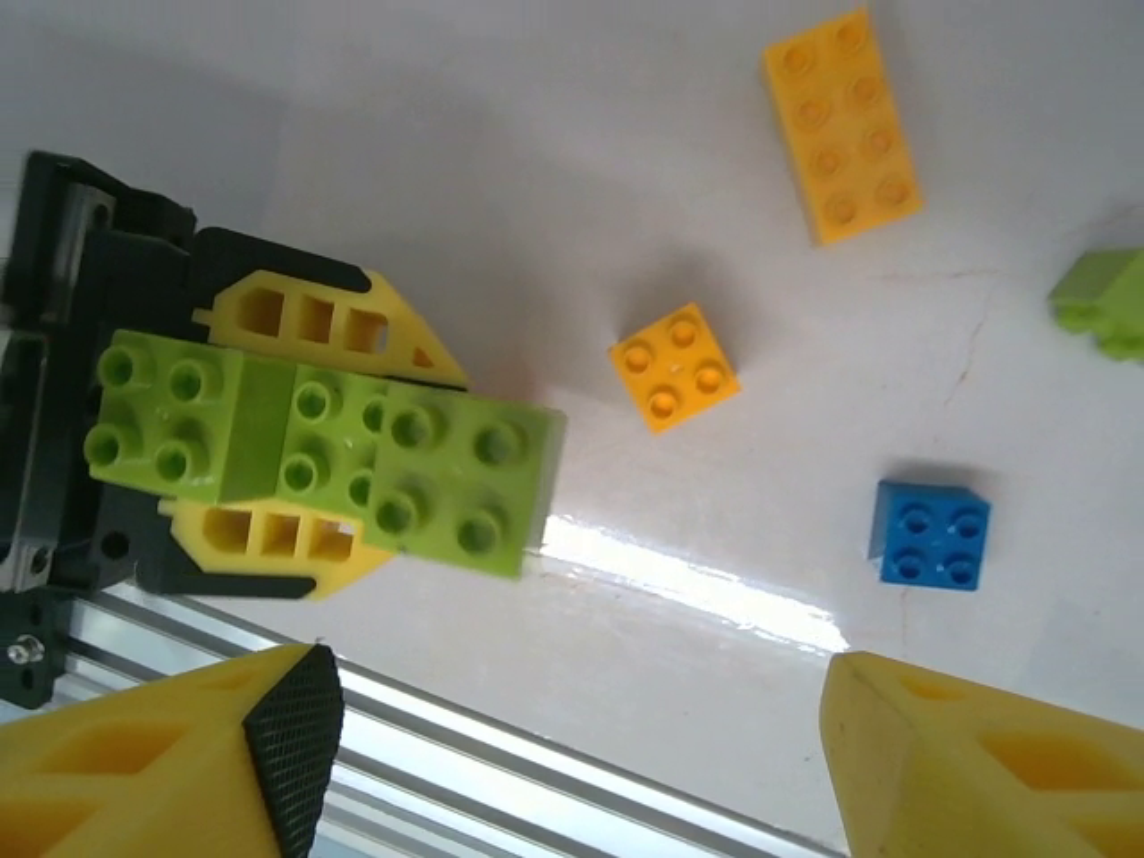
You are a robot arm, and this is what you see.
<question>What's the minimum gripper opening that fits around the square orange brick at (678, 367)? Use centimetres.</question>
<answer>~3 cm.</answer>
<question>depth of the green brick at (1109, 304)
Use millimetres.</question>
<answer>~200 mm.</answer>
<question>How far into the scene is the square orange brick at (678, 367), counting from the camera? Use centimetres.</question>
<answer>~22 cm.</answer>
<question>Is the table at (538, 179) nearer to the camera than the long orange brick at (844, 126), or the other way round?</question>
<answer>The long orange brick.</answer>
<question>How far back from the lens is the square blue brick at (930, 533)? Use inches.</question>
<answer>~9 in.</answer>
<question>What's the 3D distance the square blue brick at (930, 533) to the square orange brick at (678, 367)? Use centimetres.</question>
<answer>~10 cm.</answer>
